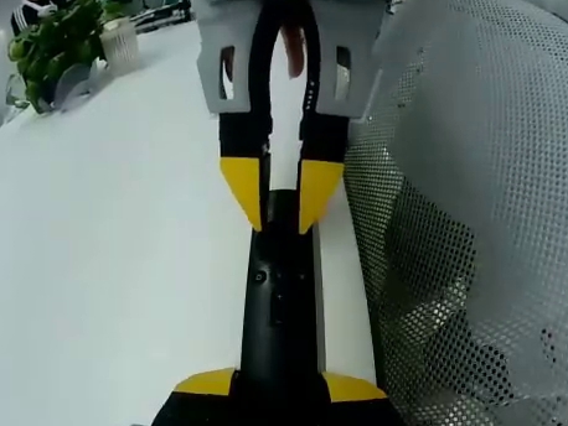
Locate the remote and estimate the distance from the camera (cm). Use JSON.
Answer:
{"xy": [278, 332], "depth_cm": 11.9}

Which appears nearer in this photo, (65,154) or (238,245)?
(238,245)

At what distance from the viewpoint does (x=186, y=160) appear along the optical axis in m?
0.22

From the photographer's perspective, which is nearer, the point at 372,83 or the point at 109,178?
the point at 372,83

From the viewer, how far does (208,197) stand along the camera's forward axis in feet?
0.64

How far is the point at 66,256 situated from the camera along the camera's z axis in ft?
0.51

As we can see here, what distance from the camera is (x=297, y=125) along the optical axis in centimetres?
26.0

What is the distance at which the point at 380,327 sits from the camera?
0.14 metres

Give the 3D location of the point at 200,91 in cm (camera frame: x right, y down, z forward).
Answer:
(-11.6, -17.6, 33.0)

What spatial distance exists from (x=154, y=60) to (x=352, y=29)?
2.001 ft

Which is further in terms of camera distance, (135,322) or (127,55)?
(127,55)

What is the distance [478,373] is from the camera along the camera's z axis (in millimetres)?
87

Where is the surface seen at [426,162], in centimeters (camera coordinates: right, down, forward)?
(10.2, -3.9, 16.8)

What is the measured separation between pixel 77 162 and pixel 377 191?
1.064 feet

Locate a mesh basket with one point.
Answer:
(516,245)

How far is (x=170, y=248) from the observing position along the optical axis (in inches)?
6.45

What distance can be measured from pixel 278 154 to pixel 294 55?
94mm

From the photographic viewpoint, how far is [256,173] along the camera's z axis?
5.17 inches

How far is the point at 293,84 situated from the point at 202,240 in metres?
0.27
